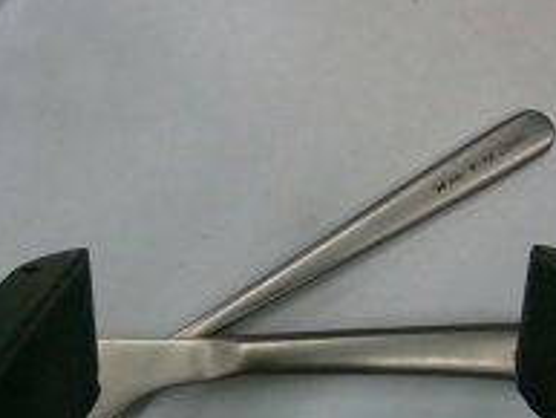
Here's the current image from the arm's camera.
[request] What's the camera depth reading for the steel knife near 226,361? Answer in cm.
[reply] 15.6 cm
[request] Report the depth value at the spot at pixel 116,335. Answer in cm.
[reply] 15.9 cm
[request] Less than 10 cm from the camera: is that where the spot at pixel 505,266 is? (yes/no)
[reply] no
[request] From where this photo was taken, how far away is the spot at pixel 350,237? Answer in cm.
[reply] 16.5 cm
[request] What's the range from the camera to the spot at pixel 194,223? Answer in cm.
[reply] 16.6 cm
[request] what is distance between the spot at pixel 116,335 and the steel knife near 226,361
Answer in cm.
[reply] 2.9 cm
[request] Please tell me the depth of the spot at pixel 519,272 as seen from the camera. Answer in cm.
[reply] 16.6 cm
